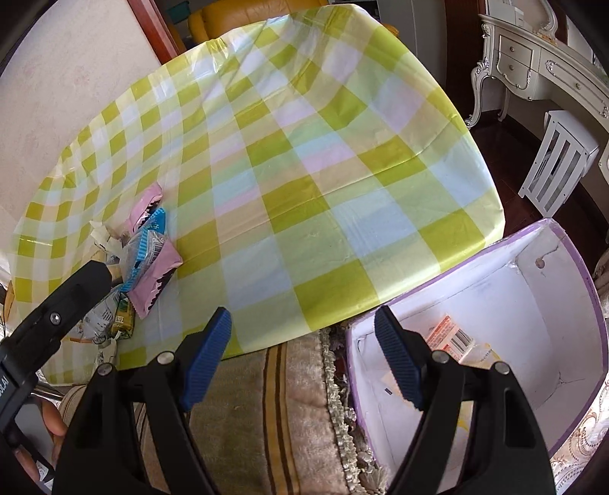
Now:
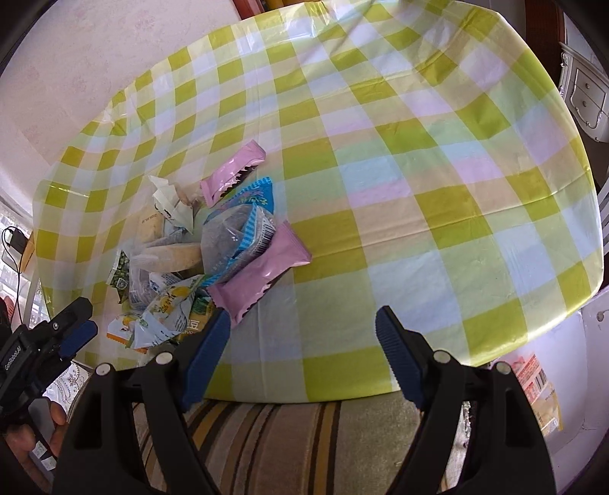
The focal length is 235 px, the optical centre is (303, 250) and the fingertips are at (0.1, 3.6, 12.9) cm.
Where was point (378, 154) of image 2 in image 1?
[243, 169]
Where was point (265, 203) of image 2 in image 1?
[157, 227]
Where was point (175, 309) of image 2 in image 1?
[103, 306]
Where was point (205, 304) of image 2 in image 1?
[126, 303]
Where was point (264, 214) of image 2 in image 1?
[155, 235]
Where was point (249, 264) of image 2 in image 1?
[146, 271]
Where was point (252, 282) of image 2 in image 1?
[148, 282]
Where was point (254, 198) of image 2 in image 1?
[150, 225]
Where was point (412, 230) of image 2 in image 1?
[256, 223]
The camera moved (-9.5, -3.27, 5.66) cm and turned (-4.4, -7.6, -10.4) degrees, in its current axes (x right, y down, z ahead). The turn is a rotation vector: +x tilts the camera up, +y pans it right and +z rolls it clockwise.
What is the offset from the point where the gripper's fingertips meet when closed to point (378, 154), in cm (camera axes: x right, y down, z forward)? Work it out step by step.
Match in image 1: (243, 169)
Lens distortion: too large to triangulate
Estimated depth ≈ 21.6 cm
Right of the camera ≈ 7.7 cm
Down from the camera ≈ -9.9 cm
From the fingertips = (right, down, depth) − fingertips = (7.7, -9.9, 21.6) − (0.1, 3.6, 12.9) = (7.6, -13.5, 8.7) cm
Between the fingers? no
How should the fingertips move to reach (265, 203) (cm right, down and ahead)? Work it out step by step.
Match in image 1: (157, 227)
Lens distortion: too large to triangulate
Estimated depth ≈ 19.1 cm
Right of the camera ≈ -3.2 cm
Down from the camera ≈ -4.0 cm
From the fingertips = (right, down, depth) − fingertips = (-3.2, -4.0, 19.1) − (0.1, 3.6, 12.9) = (-3.3, -7.6, 6.2) cm
Between the fingers? no
